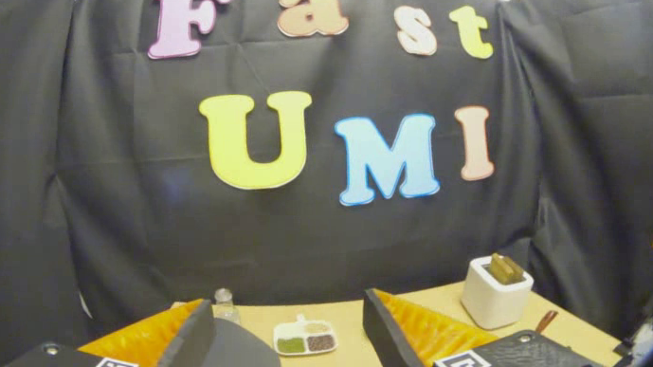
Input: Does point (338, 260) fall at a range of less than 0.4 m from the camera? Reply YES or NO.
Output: NO
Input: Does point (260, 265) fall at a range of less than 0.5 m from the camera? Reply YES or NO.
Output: NO
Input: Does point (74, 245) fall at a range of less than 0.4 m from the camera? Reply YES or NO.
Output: NO
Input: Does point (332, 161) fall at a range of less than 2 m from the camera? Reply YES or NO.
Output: YES
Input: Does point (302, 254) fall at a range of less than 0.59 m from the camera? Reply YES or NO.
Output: NO
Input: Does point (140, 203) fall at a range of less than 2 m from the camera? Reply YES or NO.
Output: YES
